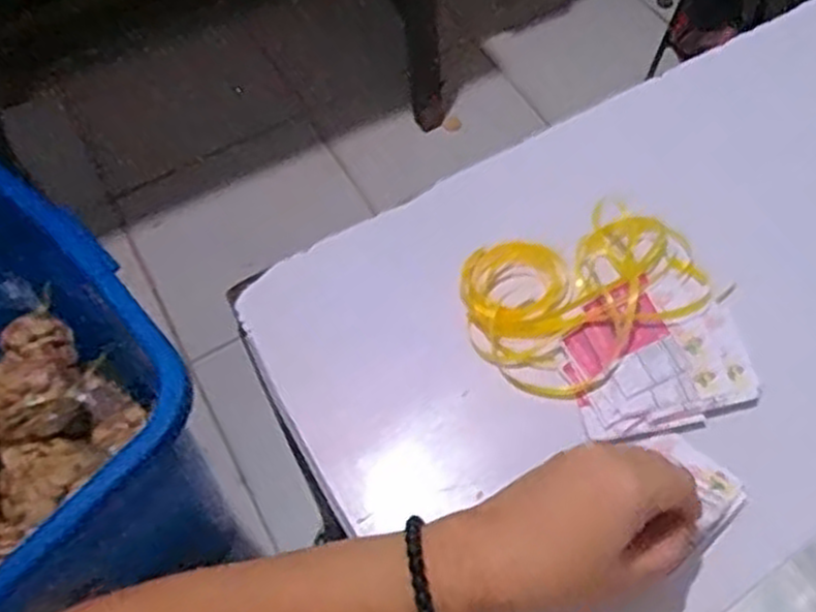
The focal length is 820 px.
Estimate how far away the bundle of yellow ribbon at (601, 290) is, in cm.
55.2
